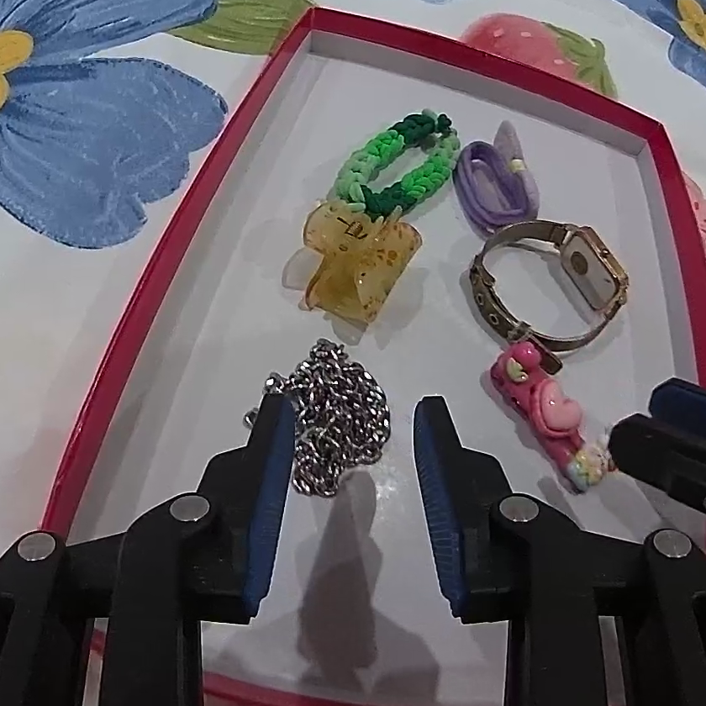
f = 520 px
Q: Estimate the width of the purple scrunchie at [495, 195]: is it below 7 centimeters? (Y/N)
A: Y
Q: On screen, must the red-rimmed white tray at [355, 639] move down or up to reach the pink heart hair clip at [533, 392]?
A: up
Q: If the red-rimmed white tray at [355, 639] marks the destination, how far should the purple scrunchie at [495, 195] travel left/right, up/down and forward/back as the camera sees it? In cm, please. Count left and down and forward as positive.
A: (6.1, 14.0, -9.4)
Q: In the photo, is the red-rimmed white tray at [355, 639] right or left of the pink heart hair clip at [533, 392]?
A: left
